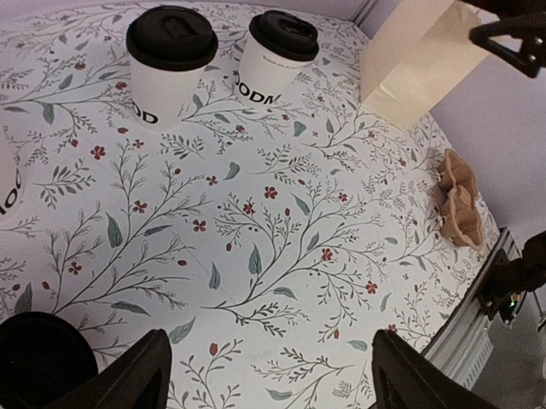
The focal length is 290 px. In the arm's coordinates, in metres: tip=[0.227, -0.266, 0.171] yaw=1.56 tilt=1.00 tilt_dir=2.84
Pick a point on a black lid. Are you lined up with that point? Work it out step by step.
Black lid: pixel (283, 33)
Going straight down, the gripper lands at: (194, 342)
Offset right in the image ≈ 0.036 m
Offset up in the image ≈ 0.297 m
Image right, in the arm's axes = (cos(yaw), sin(yaw)) = (cos(1.56), sin(1.56)) = (0.011, 1.000)
Image up, in the arm's axes = (-sin(yaw), cos(yaw)) = (-1.000, 0.011)
Move = offset right × image right + offset up × image up = 0.036 × (0.011, 1.000) + 0.297 × (-1.000, 0.011) = (-0.297, 0.039) m
Goal = tip + move = (0.227, -0.266) + (-0.297, 0.039) = (-0.070, -0.227) m
Distance to move = √((-0.297)² + 0.039²) = 0.300 m
Lined up (within 0.02 m)? 0.300 ≥ 0.02, so no
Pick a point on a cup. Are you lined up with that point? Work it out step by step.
Cup: pixel (171, 40)
Going straight down, the gripper lands at: (194, 342)
Offset right in the image ≈ -0.070 m
Offset up in the image ≈ 0.221 m
Image right, in the arm's axes = (cos(yaw), sin(yaw)) = (cos(1.56), sin(1.56)) = (0.011, 1.000)
Image up, in the arm's axes = (-sin(yaw), cos(yaw)) = (-1.000, 0.011)
Move = offset right × image right + offset up × image up = -0.070 × (0.011, 1.000) + 0.221 × (-1.000, 0.011) = (-0.222, -0.068) m
Goal = tip + move = (0.227, -0.266) + (-0.222, -0.068) = (0.005, -0.334) m
Distance to move = √((-0.222)² + (-0.068)²) = 0.232 m
Lined up (within 0.02 m)? 0.232 ≥ 0.02, so no
